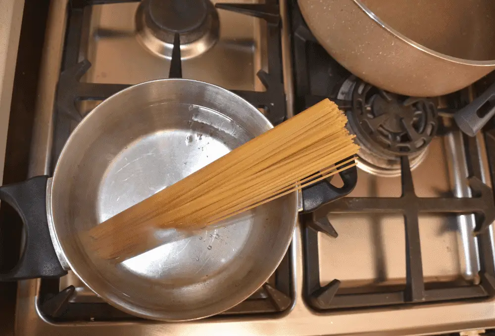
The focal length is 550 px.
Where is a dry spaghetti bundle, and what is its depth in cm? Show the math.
Pixel: (236, 180)
Endpoints: (90, 247), (345, 129)
Span in the image = sqrt((345 - 90)**2 + (247 - 129)**2) = 281 px
Actual span ~ 24.6 cm
Distance = focal length * actual span / span in the image = 550 * 24.6 / 281 = 48.1 cm
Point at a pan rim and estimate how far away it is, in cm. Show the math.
Pixel: (113, 296)
Endpoints: (148, 317), (156, 80)
Span in the image = sqrt((156 - 148)**2 + (317 - 80)**2) = 237 px
Actual span ~ 20.5 cm
Distance = focal length * actual span / span in the image = 550 * 20.5 / 237 = 47.6 cm
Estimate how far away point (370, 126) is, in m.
0.572
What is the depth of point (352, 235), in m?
0.578
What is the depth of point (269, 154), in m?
0.460
